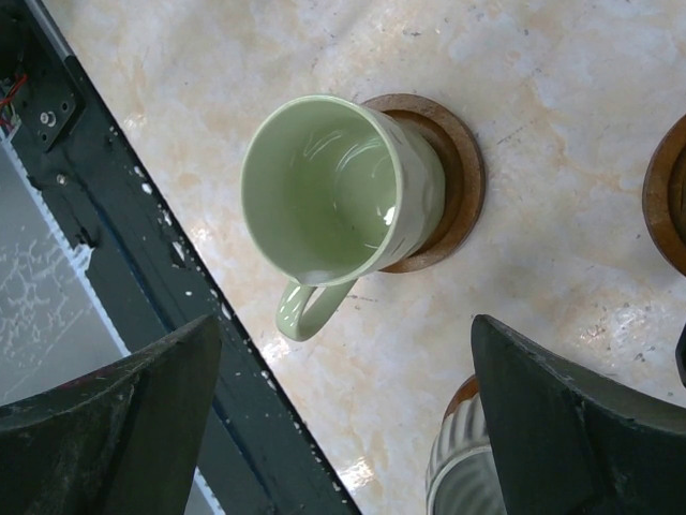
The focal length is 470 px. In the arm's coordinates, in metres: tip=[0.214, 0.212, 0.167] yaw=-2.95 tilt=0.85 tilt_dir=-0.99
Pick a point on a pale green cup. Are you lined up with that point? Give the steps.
Pale green cup: at (343, 171)
Going straight down, the gripper lands at: (448, 272)
Gap right in the picture ≈ -0.063 m
Gap up in the picture ≈ 0.063 m
Picture right, in the arm's axes = (cos(yaw), sin(yaw)) = (cos(-2.95), sin(-2.95)) = (-0.982, -0.190)
Picture up, in the arm's axes = (-sin(yaw), cos(yaw)) = (0.190, -0.982)
Move = gap right × picture right + gap up × picture up = -0.063 × (-0.982, -0.190) + 0.063 × (0.190, -0.982) = (0.074, -0.050) m
Goal = tip + move = (0.214, 0.212) + (0.074, -0.050) = (0.288, 0.162) m
Distance to move = √(0.074² + (-0.050)²) = 0.089 m
Lined up (within 0.02 m)? 0.089 ≥ 0.02, so no
